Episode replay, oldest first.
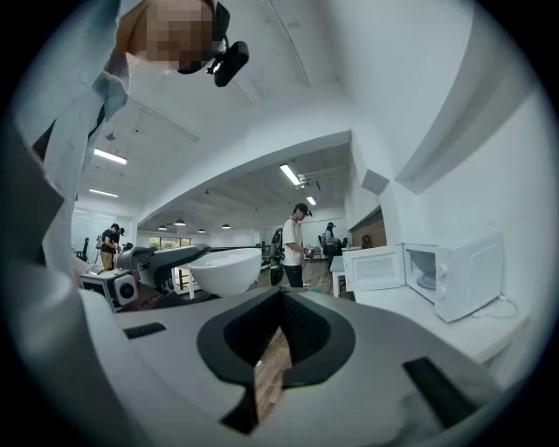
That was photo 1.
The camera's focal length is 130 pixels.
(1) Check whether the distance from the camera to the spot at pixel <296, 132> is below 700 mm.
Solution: no
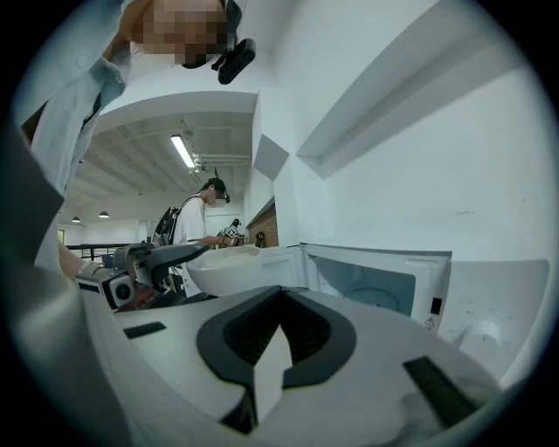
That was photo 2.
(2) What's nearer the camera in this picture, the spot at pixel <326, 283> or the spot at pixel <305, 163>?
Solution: spot at pixel <326, 283>
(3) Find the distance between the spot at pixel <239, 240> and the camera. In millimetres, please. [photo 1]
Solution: 5023
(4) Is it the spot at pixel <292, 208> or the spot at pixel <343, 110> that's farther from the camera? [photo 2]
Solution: spot at pixel <292, 208>
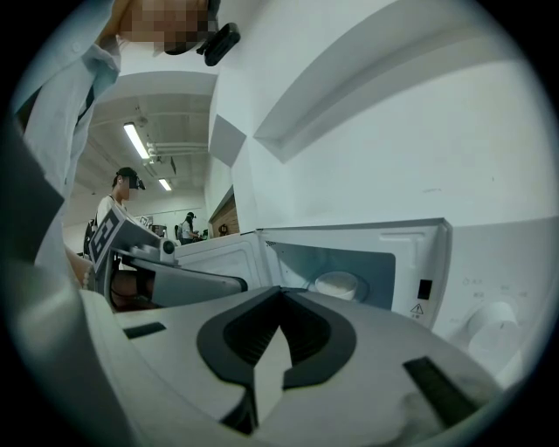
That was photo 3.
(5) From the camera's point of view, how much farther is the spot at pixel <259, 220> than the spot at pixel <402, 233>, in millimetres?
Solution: 491
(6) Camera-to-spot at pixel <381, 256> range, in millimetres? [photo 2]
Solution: 155
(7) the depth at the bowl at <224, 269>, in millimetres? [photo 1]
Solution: 126
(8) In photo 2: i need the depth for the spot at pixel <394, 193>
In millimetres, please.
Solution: 344
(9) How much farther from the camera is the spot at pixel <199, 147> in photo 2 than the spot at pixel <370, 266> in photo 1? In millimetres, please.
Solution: 1697
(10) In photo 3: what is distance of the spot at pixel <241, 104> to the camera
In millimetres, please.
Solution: 566
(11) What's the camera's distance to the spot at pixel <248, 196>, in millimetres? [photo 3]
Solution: 650
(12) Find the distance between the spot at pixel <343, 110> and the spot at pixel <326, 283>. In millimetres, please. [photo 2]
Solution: 615
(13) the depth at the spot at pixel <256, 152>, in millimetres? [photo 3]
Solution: 594
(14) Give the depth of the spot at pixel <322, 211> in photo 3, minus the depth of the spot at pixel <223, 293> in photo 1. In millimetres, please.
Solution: 368
